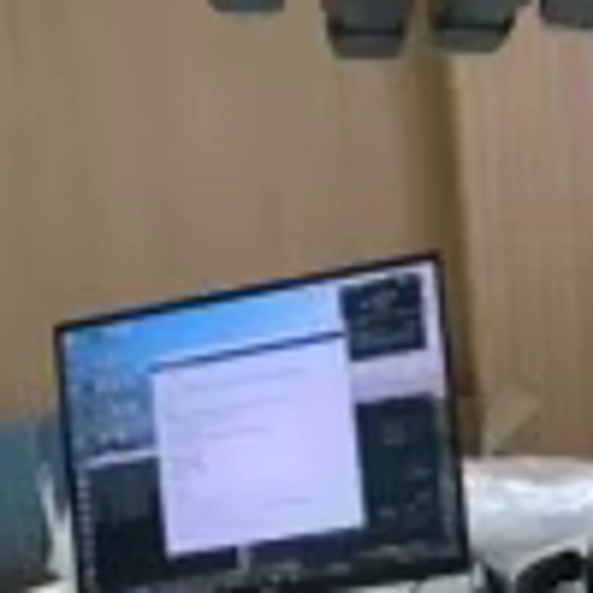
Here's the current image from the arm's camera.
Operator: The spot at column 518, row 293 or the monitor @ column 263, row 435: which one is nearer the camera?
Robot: the monitor @ column 263, row 435
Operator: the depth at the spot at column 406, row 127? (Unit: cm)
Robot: 277.1 centimeters
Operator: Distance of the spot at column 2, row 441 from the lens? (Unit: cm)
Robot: 253.5 centimeters
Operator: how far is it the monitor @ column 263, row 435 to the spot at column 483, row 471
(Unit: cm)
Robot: 32.2 centimeters
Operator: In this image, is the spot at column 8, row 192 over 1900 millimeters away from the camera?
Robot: yep
